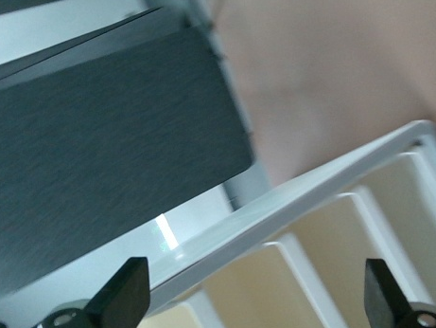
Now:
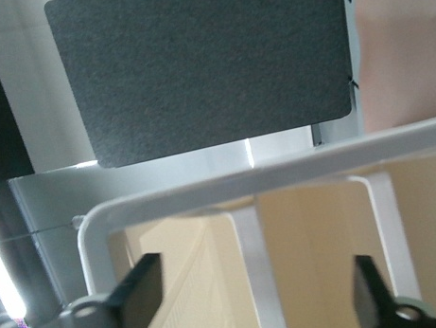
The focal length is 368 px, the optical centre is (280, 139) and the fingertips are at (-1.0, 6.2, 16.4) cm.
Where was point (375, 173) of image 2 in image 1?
[283, 235]
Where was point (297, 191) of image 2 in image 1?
[230, 265]
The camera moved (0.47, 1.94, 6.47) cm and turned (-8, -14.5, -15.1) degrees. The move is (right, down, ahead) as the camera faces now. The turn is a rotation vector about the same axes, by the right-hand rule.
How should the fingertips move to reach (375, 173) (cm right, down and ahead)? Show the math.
Same point in image 1: (283, 235)
Lens distortion: small
With the camera's turn undone = (283, 235) rotated by (8, 14.5, 15.1) degrees = (357, 194)
Disparity in y = 194 - 173 = 21 px
Pixels from centre = 194 - 139 = 55 px
Depth = (focal length * move down - pixels from centre * move ahead) / disparity = (368 * 1.94 - 55 * 6.47) / 21 = (713.92 - 355.85) / 21 = 358.07 / 21 = 17.1 cm
Right of the camera = (x - centre x) * depth / focal length = (375 - 280) * 17.1 / 368 = 4.4 cm
Down from the camera = (y - centre y) * depth / focal length = (173 - 139) * 17.1 / 368 = 1.6 cm
From the fingertips = (right, down, depth) - fingertips = (4.4, 1.6, 17.1) - (-1.0, 6.2, 16.4) = (5.4, -4.6, 0.7) cm
Between the fingers? no
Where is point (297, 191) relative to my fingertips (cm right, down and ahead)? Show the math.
Same point in image 1: (230, 265)
Lens distortion: small
With the camera's turn undone = (230, 265) rotated by (8, 14.5, 15.1) degrees = (300, 205)
Disparity in y = 205 - 191 = 14 px
Pixels from centre = 205 - 139 = 66 px
Depth = (focal length * move down - pixels from centre * move ahead) / disparity = (368 * 1.94 - 66 * 6.47) / 14 = (713.92 - 427.02) / 14 = 286.9 / 14 = 20.5 cm
Right of the camera = (x - centre x) * depth / focal length = (297 - 280) * 20.5 / 368 = 0.9 cm
Down from the camera = (y - centre y) * depth / focal length = (191 - 139) * 20.5 / 368 = 2.9 cm
From the fingertips = (right, down, depth) - fingertips = (0.9, 2.9, 20.5) - (-1.0, 6.2, 16.4) = (1.9, -3.3, 4.1) cm
Between the fingers? no
